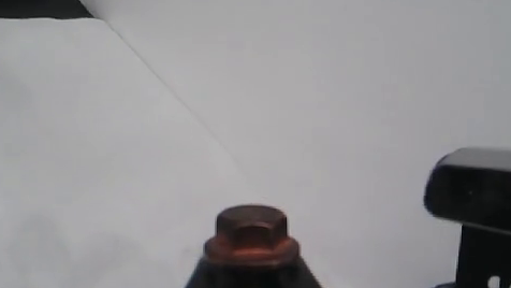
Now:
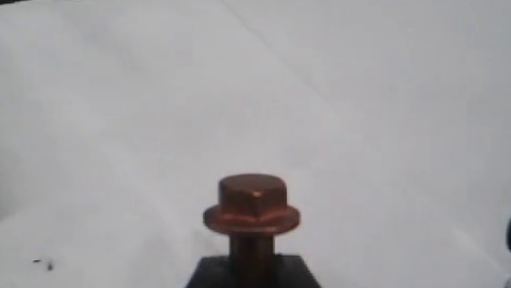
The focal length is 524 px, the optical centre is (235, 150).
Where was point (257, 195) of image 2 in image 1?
moved
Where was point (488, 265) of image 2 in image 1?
out of view
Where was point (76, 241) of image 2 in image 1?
out of view
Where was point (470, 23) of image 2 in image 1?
[307, 122]
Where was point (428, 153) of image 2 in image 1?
hidden
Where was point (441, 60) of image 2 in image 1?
[280, 152]
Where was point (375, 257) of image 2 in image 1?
out of view
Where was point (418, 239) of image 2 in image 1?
out of view
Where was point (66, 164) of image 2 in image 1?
out of view
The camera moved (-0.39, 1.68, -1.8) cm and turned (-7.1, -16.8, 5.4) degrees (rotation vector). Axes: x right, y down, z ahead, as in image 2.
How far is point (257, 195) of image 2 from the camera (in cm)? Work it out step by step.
In image 1: it moved, so can't triangulate
Estimated depth: about 10.8 cm
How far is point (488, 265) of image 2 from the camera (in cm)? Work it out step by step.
In image 1: out of view, so can't triangulate
Estimated depth: about 56.3 cm
